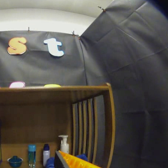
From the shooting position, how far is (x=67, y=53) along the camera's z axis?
1.30 metres

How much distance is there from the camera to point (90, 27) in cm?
136.7

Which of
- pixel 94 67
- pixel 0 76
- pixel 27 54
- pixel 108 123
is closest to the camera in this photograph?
pixel 108 123

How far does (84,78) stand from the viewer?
1.26 metres

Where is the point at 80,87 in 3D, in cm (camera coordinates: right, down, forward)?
(-0.9, 1.0, 36.0)

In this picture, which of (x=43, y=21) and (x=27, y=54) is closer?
(x=27, y=54)

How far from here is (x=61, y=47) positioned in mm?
1300

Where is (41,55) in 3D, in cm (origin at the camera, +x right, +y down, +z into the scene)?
(-39.8, -33.2, 113.4)

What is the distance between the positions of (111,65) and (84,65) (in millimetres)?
346

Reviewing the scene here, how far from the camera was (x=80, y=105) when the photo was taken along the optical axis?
0.59 meters

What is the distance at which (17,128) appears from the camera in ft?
1.66

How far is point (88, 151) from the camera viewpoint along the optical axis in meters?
0.45

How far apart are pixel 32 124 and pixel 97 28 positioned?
1284 mm

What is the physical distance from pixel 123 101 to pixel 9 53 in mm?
1118

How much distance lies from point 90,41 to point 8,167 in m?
1.50

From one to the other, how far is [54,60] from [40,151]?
953mm

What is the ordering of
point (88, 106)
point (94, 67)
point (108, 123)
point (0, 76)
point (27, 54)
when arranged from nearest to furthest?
point (108, 123)
point (88, 106)
point (0, 76)
point (27, 54)
point (94, 67)

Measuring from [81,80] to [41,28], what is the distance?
901 millimetres

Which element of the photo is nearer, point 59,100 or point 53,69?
point 59,100

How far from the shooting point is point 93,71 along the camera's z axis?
126.9cm

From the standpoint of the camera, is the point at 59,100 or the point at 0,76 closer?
the point at 59,100

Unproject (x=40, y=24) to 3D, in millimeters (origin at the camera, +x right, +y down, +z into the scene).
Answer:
(-459, -933, 1386)

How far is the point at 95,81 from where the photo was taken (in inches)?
48.50
